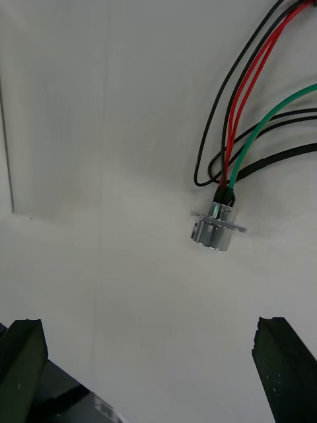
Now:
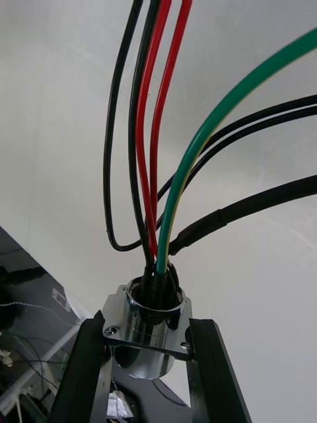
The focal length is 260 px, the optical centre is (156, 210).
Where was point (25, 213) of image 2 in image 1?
[87, 355]
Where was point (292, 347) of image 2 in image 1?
out of view
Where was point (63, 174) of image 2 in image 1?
[129, 318]
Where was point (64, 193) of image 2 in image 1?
[131, 334]
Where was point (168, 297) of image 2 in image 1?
moved
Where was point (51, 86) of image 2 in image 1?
[109, 246]
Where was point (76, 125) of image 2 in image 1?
[138, 276]
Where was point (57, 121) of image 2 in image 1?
[117, 273]
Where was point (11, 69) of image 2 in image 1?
[67, 234]
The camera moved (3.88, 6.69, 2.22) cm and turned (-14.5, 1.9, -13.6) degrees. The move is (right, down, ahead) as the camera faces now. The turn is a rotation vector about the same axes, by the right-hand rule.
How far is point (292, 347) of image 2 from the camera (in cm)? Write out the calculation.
In image 1: out of view, so can't triangulate
Estimated depth ≈ 19.3 cm
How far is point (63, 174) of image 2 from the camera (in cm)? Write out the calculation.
In image 1: (129, 318)
Lens distortion: small
Corrected for the turn = (129, 318) rotated by (14.5, -1.9, 13.6) degrees = (107, 238)
Parallax in y = 238 − 174 = 64 px
Pixels from centre = 238 − 210 = 28 px
Depth = (focal length × move down − pixels from centre × move ahead) ÷ parallax = (260 × 6.69 − 28 × 2.22) ÷ 64 = (1739.4 − 62.16) ÷ 64 = 1677.24 ÷ 64 = 26.2 cm
